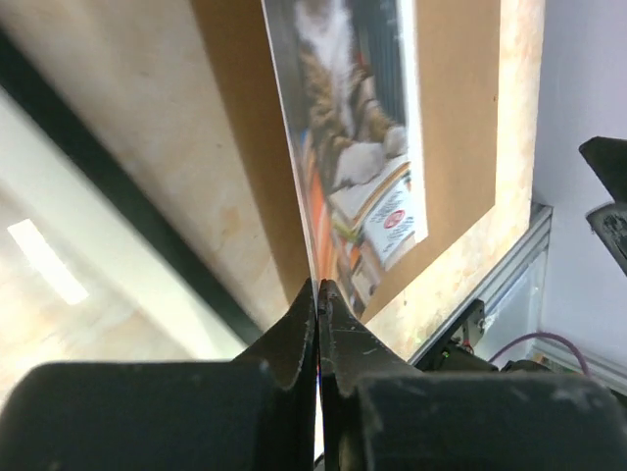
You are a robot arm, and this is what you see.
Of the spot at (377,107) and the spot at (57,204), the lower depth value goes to the spot at (57,204).
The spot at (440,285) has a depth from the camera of 471 mm.
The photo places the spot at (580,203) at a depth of 607 mm.
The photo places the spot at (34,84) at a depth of 169 mm.
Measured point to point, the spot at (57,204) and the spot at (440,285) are 387 mm apart.
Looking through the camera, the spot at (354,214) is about 325 mm away.
